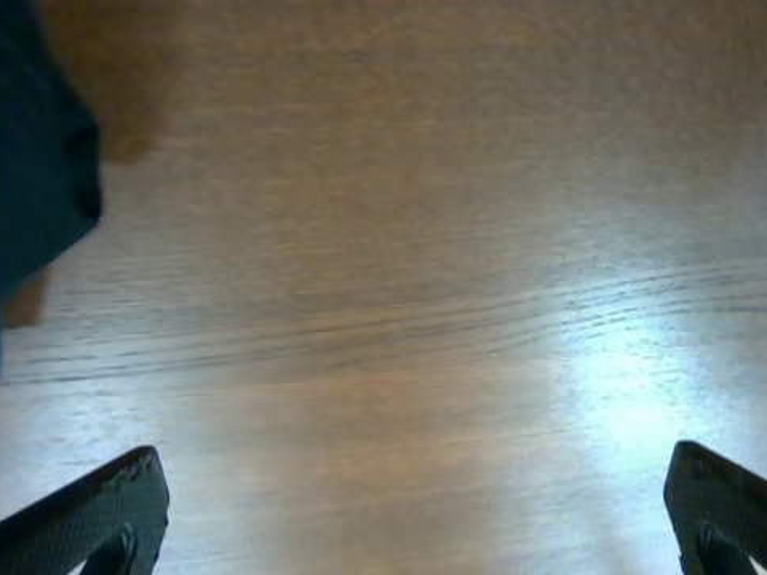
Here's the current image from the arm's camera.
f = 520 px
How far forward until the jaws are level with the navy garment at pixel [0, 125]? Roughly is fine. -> Roughly 10 centimetres.
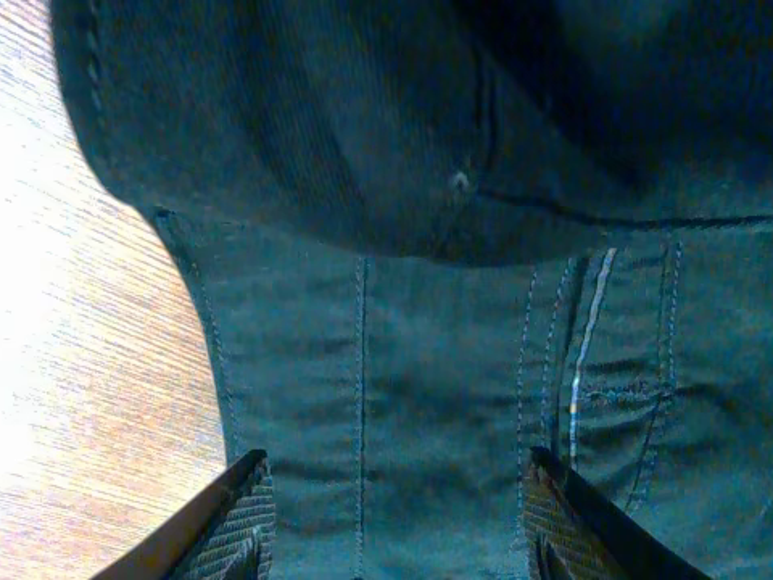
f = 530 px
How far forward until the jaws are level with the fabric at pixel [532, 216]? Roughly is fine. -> Roughly 7 centimetres.
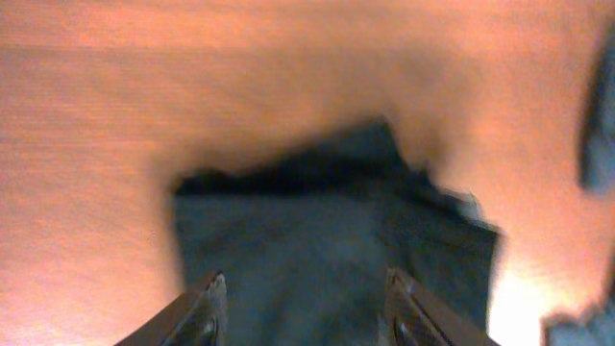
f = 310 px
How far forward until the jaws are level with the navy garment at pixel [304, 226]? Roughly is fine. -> Roughly 17 centimetres.
